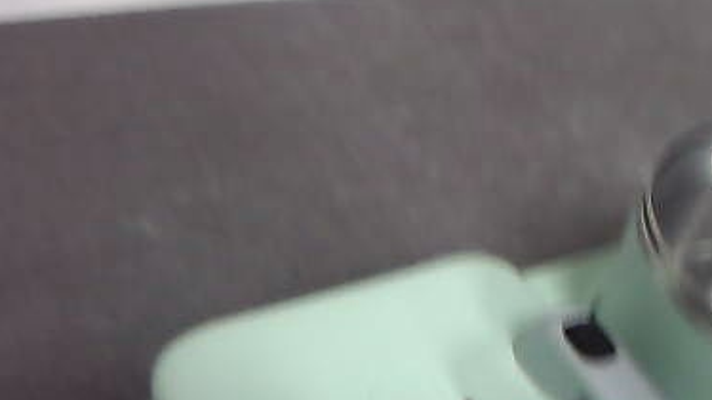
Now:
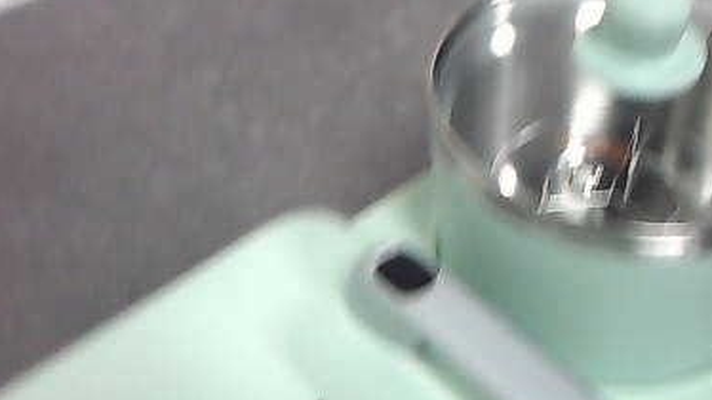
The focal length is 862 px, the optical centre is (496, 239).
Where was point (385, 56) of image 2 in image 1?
[560, 142]
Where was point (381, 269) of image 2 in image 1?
[569, 329]
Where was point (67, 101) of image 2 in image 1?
[279, 96]
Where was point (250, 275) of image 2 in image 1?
[435, 292]
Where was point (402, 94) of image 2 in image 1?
[568, 180]
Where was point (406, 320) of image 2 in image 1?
[582, 375]
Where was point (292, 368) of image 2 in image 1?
[456, 385]
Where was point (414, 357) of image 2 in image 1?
out of view
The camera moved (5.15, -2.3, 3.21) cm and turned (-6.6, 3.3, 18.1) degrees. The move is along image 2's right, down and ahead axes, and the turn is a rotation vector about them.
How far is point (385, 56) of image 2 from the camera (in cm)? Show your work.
In image 1: (560, 142)
Lens distortion: small
With the camera's turn undone = (560, 142) rotated by (6.6, -3.3, -18.1) degrees = (462, 34)
Parallax in x = 462 - 385 = 77 px
Pixels from centre = 462 - 496 = -34 px
Depth = (focal length · move right - pixels from centre · move ahead) / parallax = (862 · 5.15 - (-34) · 3.21) / 77 = (4439.3 - (-109.14)) / 77 = 4548.44 / 77 = 59.1 cm
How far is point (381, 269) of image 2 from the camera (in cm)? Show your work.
In image 1: (569, 329)
Lens distortion: small
With the camera's turn undone = (569, 329) rotated by (6.6, -3.3, -18.1) degrees = (528, 212)
Parallax in x = 528 - 381 = 147 px
Pixels from centre = 528 - 496 = 32 px
Depth = (focal length · move right - pixels from centre · move ahead) / parallax = (862 · 5.15 - 32 · 3.21) / 147 = (4439.3 - 102.72) / 147 = 4336.58 / 147 = 29.5 cm
